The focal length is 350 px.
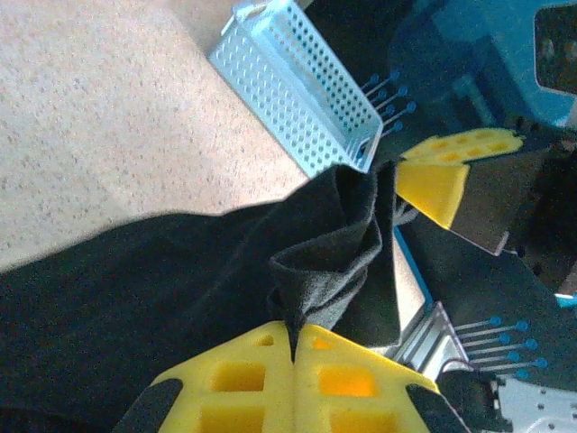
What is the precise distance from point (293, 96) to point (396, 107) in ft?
1.02

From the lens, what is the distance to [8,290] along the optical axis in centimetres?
22.8

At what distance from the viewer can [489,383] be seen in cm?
39.7

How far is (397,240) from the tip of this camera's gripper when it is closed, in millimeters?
667

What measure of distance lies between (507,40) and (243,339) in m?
0.70

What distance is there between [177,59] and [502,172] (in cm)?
43.4

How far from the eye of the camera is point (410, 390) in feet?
0.20

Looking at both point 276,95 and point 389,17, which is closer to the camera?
point 276,95

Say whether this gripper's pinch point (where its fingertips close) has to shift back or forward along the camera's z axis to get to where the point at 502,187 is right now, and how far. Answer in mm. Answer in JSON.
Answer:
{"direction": "forward", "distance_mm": 75}

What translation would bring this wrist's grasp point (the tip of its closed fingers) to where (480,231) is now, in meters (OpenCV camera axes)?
(0.097, -0.026, 0.086)

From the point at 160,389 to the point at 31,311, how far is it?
0.22m

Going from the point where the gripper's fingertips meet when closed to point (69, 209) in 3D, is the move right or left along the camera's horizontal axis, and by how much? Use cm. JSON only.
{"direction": "left", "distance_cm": 18.9}

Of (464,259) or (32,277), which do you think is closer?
(32,277)

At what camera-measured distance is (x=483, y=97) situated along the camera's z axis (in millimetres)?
616

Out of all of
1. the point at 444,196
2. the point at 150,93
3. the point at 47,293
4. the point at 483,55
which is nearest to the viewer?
the point at 444,196

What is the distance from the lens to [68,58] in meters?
0.35

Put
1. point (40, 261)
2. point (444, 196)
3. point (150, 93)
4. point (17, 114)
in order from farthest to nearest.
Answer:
point (150, 93) > point (17, 114) > point (40, 261) > point (444, 196)

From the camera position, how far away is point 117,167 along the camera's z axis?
1.133ft

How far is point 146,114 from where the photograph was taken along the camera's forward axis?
395mm

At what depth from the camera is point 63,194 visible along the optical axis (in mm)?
300

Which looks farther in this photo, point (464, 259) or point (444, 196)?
point (464, 259)

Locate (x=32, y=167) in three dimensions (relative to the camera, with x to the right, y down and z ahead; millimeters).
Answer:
(-215, -41, 291)

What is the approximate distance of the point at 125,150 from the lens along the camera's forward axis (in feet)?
1.18

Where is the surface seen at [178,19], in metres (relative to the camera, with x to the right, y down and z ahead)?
(-0.157, -0.282, 0.500)

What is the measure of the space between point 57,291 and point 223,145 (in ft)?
0.92

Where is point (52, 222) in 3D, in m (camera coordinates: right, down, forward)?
(-0.194, 0.005, 0.286)

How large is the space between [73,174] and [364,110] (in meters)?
0.52
